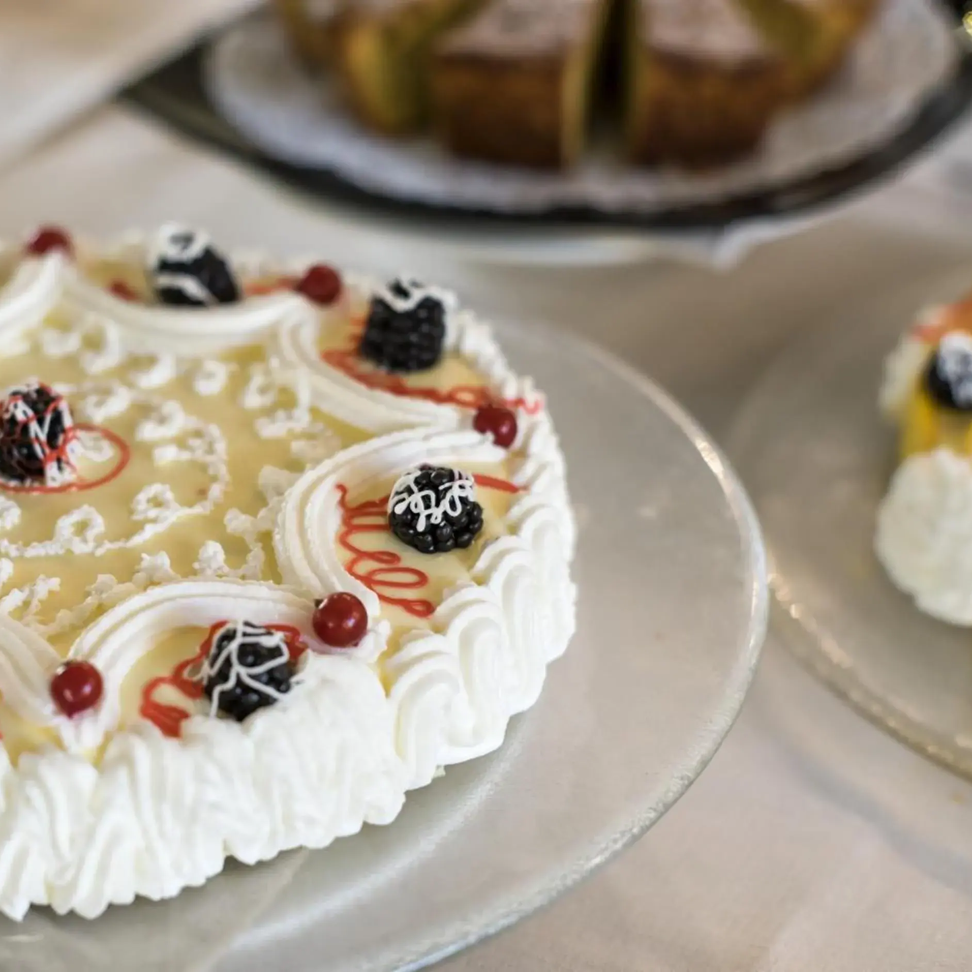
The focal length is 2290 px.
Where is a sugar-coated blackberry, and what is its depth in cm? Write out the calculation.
Pixel: (32, 435)
Opposite edges: (32, 481), (33, 382)
Span in the image = sqrt((33 - 32)^2 + (481 - 382)^2) = 99 px
True span: about 2.6 cm
Depth = focal length * true span / span in the image = 2290 * 2.6 / 99 = 60.1 cm
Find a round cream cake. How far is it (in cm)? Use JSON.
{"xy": [63, 567], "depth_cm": 58.3}
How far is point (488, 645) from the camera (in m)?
0.558
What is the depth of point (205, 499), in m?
0.604
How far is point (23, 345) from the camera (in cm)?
67.4
